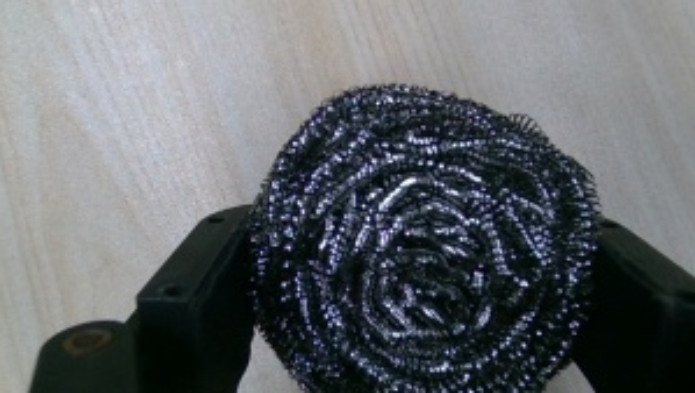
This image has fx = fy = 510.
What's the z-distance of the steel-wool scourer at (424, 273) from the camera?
6.3 centimeters

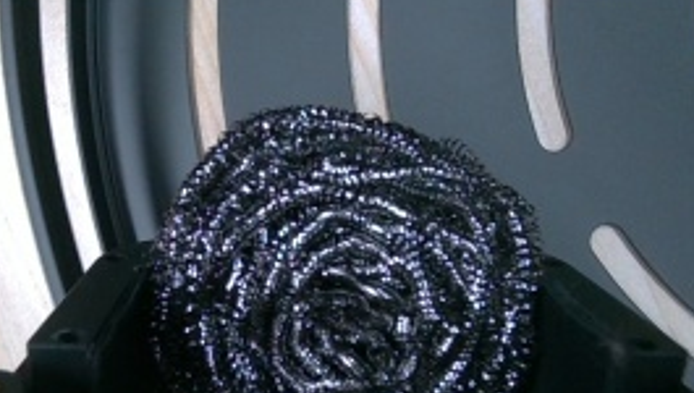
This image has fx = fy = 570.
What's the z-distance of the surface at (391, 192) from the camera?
6.7 centimeters

